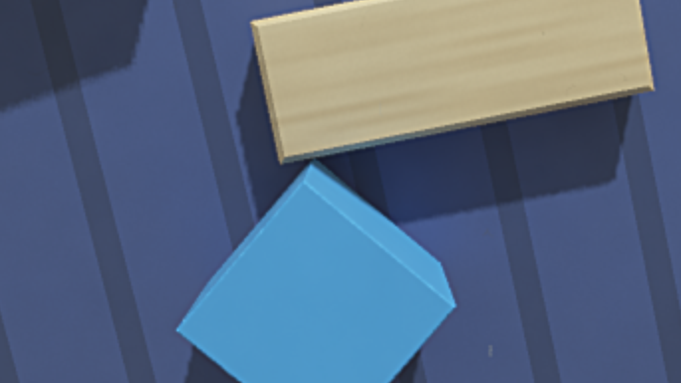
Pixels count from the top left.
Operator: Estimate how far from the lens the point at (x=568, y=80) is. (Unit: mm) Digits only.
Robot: 196
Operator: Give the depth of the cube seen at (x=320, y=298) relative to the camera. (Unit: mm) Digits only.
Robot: 181
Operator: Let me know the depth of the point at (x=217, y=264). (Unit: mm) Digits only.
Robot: 220
